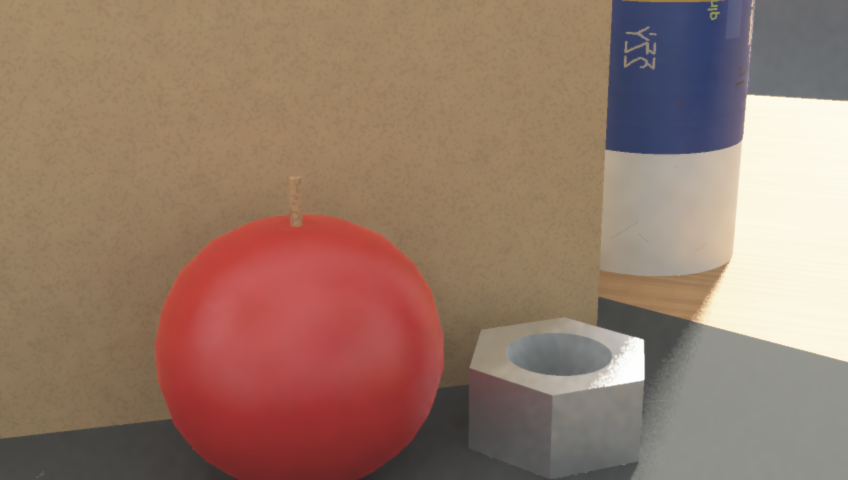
### How much distance separates the camera from point (643, 322)?
a) 0.351 metres
b) 1.699 metres
c) 0.594 metres
d) 1.005 metres
a

### How much distance separates the camera from the nut located at (556, 408)?
a) 0.261 metres
b) 0.518 metres
c) 0.066 metres
d) 0.132 metres
a

### How much distance separates the camera from point (359, 87)?
a) 0.394 metres
b) 0.281 metres
b

### How much distance separates the camera from point (381, 161)?
a) 0.427 metres
b) 0.194 metres
c) 0.288 metres
d) 0.633 metres
c

### How much distance separates the camera from point (115, 403)?
a) 0.619 metres
b) 0.290 metres
b

### How much distance separates the camera from point (617, 41)?
a) 0.224 metres
b) 0.612 metres
c) 0.371 metres
c

### Estimate the distance from the camera to point (174, 146).
a) 0.274 metres
b) 1.248 metres
c) 0.585 metres
a

